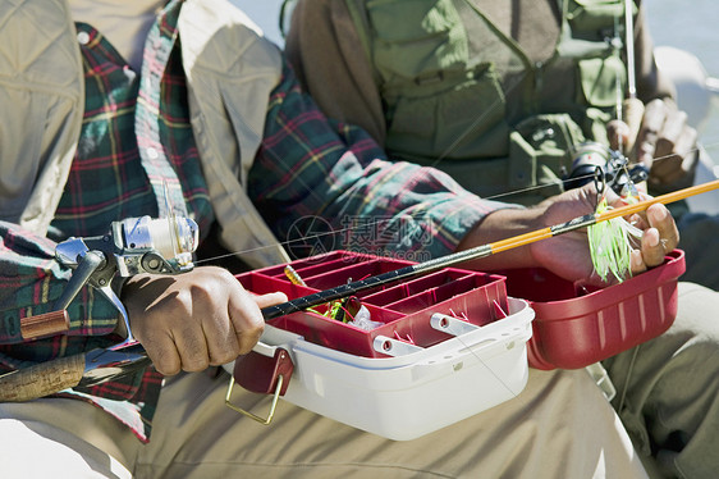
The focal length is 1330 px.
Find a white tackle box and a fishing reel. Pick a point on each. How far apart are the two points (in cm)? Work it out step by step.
White tackle box: pixel (410, 375), depth ≈ 111.7 cm
Fishing reel: pixel (118, 263), depth ≈ 114.8 cm
Gap in the image plane ≈ 26.8 cm
Depth gap = 114.8 - 111.7 = 3.1 cm
Distance = sqrt(gap in the image plane^2 + depth gap^2) = sqrt(26.8^2 + 3.1^2) = 27.0 cm
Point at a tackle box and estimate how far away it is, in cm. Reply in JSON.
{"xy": [443, 338], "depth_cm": 116.9}
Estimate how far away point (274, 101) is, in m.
1.65
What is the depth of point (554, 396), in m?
1.27
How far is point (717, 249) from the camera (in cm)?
172.9
